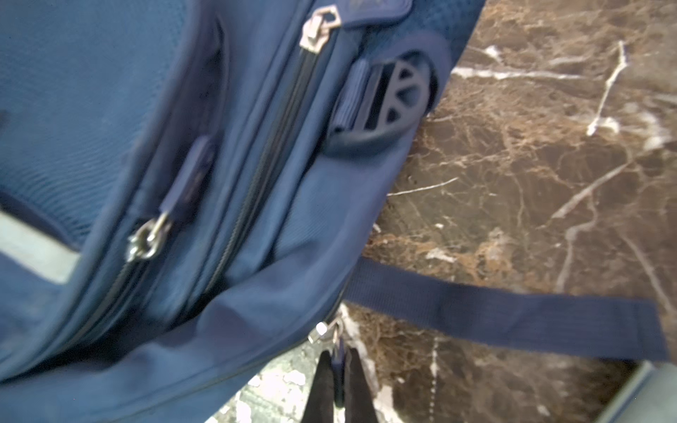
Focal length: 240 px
Question: i need the depth for point (x=71, y=37)
A. 2.1 centimetres
B. 9.7 centimetres
C. 4.5 centimetres
Answer: B.

Question: I need to know which of point (x=364, y=49) and point (x=365, y=341) is farther from the camera.
A. point (x=364, y=49)
B. point (x=365, y=341)
Answer: B.

Question: Estimate the distance from the camera to point (x=167, y=190).
A. 8.0 centimetres
B. 4.4 centimetres
Answer: A.

Question: Report the point-to-point distance between point (x=177, y=186) and point (x=167, y=190). Answer in centimeters.
Answer: 0.4 centimetres

